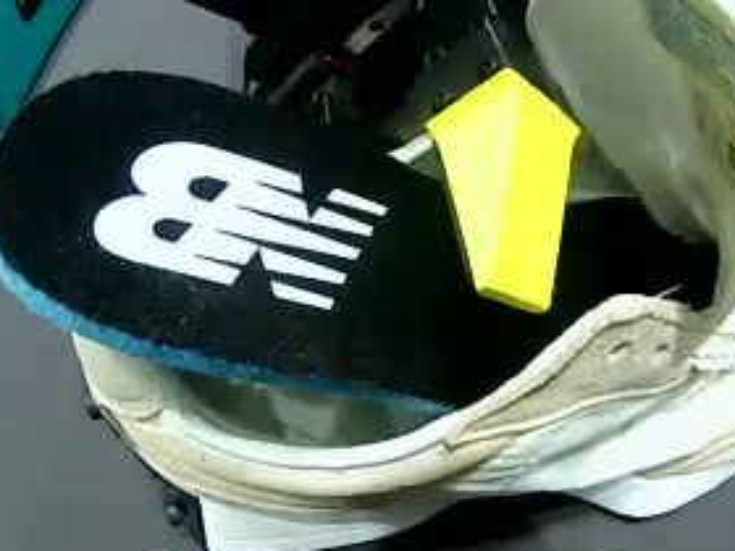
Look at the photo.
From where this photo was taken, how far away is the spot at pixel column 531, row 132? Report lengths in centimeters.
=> That's 9.3 cm.
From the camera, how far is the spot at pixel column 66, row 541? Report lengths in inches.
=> I'd estimate 7.0 in.
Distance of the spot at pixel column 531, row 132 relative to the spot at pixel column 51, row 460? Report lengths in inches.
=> The distance is about 8.5 in.
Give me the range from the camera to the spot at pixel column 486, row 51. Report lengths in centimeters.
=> The depth is 10.5 cm.
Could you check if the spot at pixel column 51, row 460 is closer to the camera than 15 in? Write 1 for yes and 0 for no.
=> 1
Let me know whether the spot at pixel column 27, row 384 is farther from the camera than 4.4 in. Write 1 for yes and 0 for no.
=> 1
